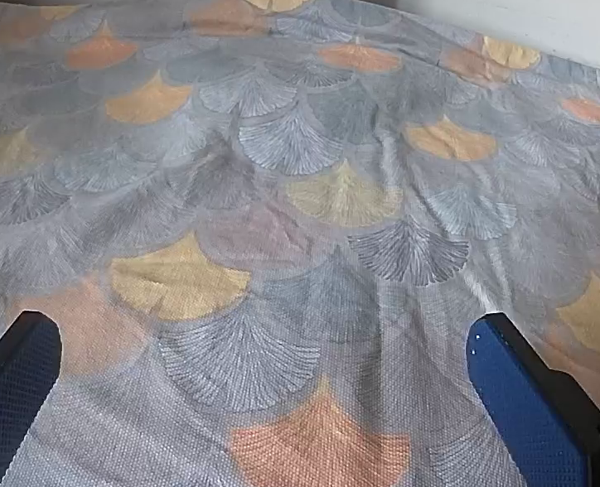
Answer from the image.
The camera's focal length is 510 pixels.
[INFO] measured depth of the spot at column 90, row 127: 27 cm
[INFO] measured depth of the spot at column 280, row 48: 32 cm
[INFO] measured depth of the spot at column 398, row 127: 29 cm
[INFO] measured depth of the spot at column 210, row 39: 33 cm
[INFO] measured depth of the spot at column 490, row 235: 23 cm
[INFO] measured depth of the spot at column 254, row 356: 18 cm
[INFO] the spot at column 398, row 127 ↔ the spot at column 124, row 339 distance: 20 cm
